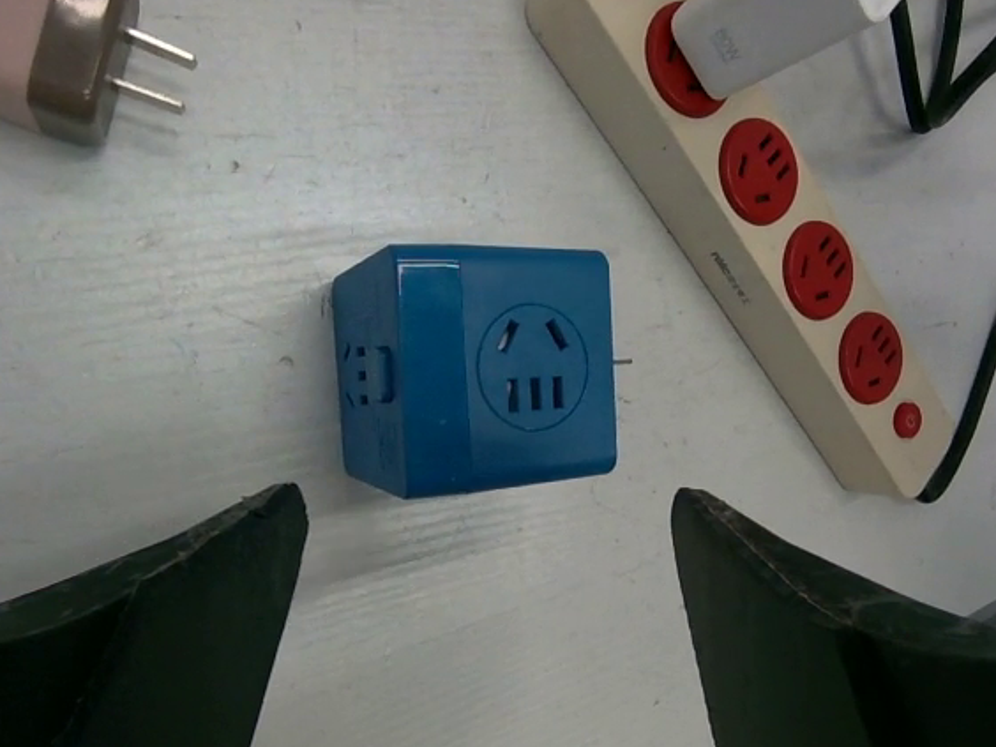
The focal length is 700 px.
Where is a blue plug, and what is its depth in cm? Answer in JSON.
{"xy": [475, 355], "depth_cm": 16.3}
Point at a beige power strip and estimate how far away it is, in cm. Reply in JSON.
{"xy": [719, 170], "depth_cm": 23.5}
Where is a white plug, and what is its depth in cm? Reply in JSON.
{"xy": [739, 39], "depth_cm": 20.3}
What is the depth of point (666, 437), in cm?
26.6
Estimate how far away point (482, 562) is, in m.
0.232
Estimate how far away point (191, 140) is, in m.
0.186
